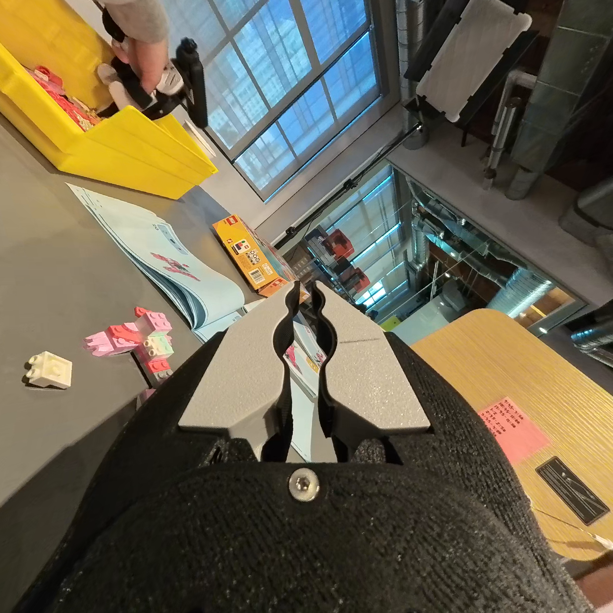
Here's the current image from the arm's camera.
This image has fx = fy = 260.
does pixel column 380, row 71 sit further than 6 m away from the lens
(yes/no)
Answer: No
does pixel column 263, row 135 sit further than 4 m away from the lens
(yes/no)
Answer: No
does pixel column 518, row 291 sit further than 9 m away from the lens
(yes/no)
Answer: No
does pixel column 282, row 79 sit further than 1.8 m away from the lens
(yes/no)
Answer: Yes
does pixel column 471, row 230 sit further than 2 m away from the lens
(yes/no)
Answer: Yes
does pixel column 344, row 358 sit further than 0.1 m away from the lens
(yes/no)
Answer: No
